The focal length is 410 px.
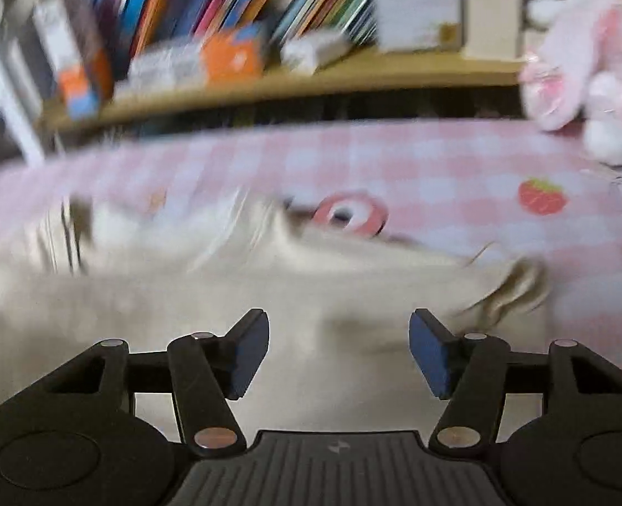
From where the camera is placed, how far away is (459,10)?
0.32 m

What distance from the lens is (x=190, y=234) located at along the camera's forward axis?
0.28 metres

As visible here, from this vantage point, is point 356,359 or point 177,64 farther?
point 177,64

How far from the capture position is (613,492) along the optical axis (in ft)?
0.12

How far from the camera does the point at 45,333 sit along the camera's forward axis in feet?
0.82

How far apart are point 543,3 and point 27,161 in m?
0.59

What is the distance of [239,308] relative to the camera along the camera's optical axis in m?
0.23

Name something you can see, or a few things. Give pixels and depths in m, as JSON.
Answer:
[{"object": "wooden bookshelf", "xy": [294, 77], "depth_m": 0.357}]

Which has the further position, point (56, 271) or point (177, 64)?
point (177, 64)

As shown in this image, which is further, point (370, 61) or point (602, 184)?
point (370, 61)

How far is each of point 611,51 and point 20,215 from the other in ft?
1.87

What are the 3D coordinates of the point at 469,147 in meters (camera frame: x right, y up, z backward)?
(0.116, 0.077, -0.282)

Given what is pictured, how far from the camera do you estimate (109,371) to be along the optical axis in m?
0.08

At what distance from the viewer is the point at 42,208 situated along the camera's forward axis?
0.36 metres

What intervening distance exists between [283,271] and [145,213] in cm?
14.3

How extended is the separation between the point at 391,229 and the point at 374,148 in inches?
3.48

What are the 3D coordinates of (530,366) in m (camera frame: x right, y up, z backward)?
(0.045, -0.025, -0.076)

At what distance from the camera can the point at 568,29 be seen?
0.24 metres
